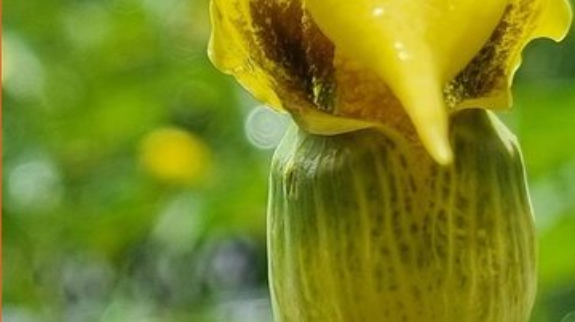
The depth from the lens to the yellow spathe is 3.7 inches.
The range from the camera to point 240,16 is 4.1 inches.
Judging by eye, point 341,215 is 4.0 inches from the camera.
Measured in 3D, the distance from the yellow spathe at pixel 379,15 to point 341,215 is 0.5 inches.
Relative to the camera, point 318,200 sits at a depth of 4.0 inches.
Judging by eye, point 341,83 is 4.1 inches from the camera.
